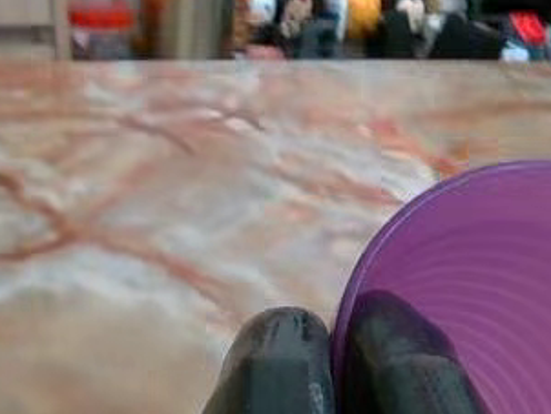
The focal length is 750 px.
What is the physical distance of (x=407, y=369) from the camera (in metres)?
0.07

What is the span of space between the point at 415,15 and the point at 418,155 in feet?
2.85

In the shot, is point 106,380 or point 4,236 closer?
point 106,380

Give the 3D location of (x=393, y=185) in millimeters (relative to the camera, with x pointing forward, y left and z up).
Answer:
(578, -90, 16)

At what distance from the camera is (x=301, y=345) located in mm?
80

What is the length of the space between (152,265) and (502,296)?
32.7 centimetres

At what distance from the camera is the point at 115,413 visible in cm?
33.0

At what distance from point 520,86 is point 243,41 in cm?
56.8

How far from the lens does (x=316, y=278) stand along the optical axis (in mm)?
448

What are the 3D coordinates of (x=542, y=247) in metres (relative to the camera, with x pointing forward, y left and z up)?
(0.127, -0.046, -0.007)

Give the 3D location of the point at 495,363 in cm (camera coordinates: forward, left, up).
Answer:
(14.0, -4.2, -3.0)

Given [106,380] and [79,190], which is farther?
[79,190]

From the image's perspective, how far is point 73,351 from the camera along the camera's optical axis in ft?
1.19

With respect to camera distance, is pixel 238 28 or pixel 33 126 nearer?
pixel 33 126

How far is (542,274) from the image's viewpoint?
0.13 m

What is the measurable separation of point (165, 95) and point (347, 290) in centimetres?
62.4

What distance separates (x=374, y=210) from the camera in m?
0.54

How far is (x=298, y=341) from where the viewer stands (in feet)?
0.27

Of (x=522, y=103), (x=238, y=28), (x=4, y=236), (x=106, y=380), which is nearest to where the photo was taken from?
(x=106, y=380)

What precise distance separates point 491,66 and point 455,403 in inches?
35.43

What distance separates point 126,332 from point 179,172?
199 millimetres

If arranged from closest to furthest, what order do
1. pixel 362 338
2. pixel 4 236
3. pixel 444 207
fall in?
1. pixel 362 338
2. pixel 444 207
3. pixel 4 236

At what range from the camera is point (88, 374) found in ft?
1.15
